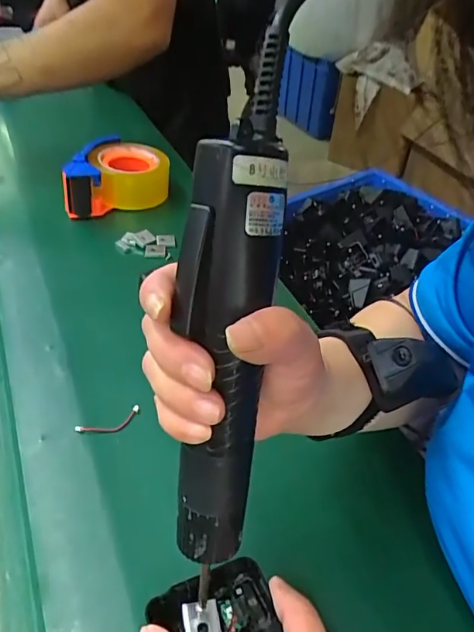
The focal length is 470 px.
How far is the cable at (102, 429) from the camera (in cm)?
38.7
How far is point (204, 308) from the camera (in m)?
0.188
